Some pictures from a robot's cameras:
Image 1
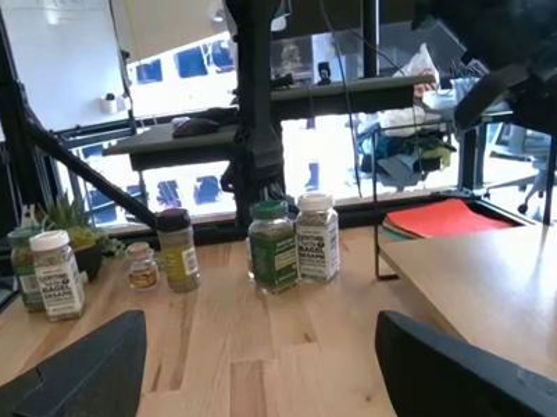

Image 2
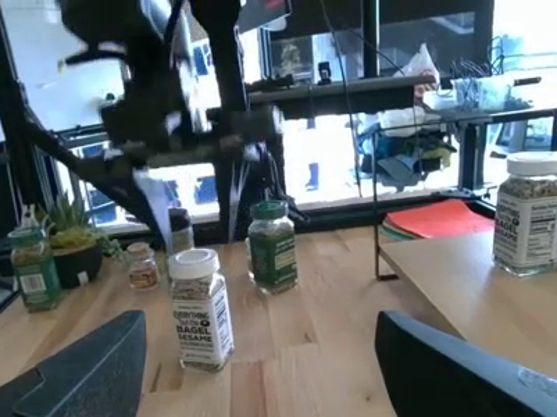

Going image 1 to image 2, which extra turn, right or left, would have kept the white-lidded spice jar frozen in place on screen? right
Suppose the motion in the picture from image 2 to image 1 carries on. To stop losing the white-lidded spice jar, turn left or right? left
